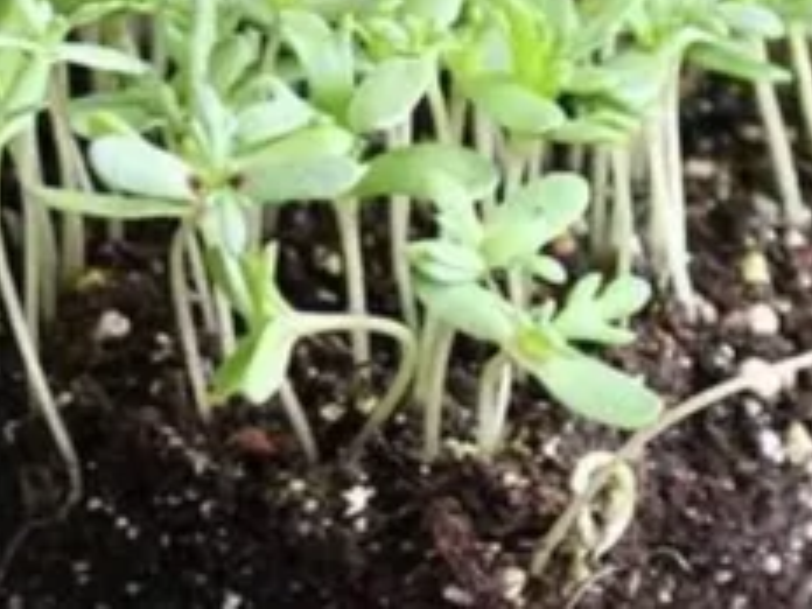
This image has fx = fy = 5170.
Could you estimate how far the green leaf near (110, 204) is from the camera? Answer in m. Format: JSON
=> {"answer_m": 0.432}
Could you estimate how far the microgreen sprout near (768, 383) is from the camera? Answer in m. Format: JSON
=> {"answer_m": 0.454}
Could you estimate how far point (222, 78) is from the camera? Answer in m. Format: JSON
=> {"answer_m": 0.443}
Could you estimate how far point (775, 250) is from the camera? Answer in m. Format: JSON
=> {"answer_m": 0.480}
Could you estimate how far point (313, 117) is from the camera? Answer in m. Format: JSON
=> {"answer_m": 0.436}
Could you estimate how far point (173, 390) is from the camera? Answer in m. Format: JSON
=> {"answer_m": 0.456}
